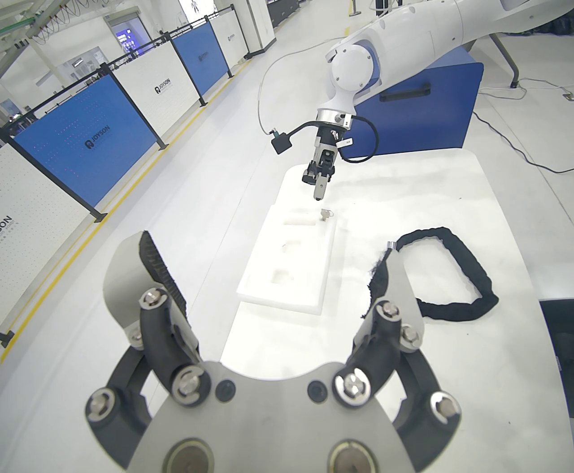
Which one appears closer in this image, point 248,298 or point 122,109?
point 248,298

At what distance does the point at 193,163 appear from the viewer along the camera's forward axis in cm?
256.5

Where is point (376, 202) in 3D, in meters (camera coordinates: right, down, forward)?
(0.293, -0.110, 0.610)

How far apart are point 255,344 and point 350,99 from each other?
21.03 inches

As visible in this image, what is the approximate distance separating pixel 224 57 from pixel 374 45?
5589 mm

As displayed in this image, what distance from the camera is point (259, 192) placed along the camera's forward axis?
1821 mm

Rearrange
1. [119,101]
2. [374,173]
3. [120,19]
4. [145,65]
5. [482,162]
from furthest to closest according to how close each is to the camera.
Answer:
1. [120,19]
2. [145,65]
3. [119,101]
4. [482,162]
5. [374,173]

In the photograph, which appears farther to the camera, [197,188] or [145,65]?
[145,65]

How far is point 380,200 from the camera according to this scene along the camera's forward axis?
0.610m

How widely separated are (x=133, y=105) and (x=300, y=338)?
12.013 ft

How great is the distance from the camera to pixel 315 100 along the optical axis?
261.4cm

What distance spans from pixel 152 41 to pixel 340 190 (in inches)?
167.25

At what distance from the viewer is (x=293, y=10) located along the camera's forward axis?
5.535 m

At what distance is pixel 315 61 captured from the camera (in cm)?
350.2

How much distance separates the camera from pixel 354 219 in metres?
0.596

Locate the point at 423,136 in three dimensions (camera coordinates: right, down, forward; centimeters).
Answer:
(50.0, -35.1, 69.7)

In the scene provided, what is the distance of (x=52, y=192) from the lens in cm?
207.1
